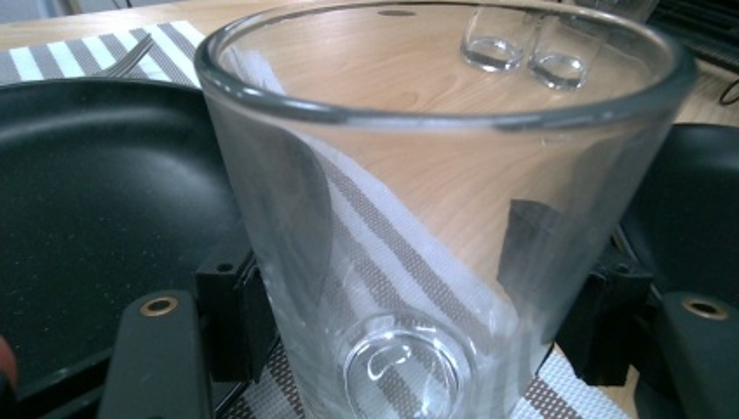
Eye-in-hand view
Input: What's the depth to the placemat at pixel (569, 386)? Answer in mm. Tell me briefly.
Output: It's about 142 mm away.
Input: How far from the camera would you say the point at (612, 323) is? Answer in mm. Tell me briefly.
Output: The depth is 71 mm.
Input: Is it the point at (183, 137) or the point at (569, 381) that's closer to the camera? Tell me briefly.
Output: The point at (569, 381), by the look of it.
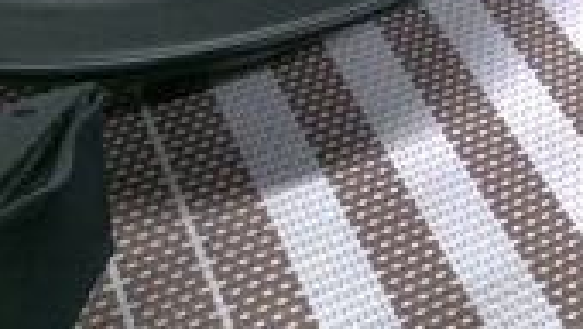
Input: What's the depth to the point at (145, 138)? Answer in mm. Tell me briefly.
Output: It's about 126 mm away.
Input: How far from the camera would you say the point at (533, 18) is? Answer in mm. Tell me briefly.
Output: The depth is 143 mm.
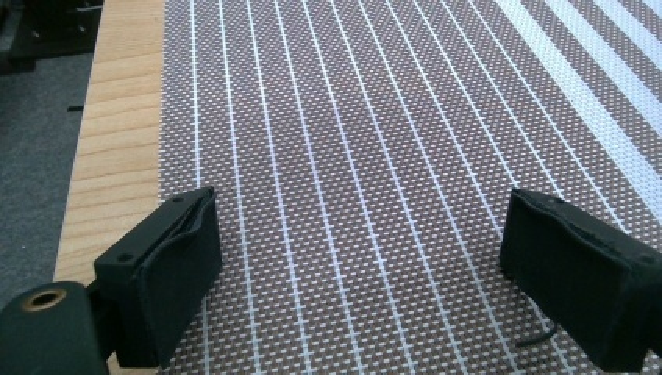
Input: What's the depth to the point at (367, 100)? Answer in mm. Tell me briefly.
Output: It's about 128 mm away.
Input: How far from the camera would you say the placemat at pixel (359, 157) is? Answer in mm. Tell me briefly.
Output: The depth is 116 mm.
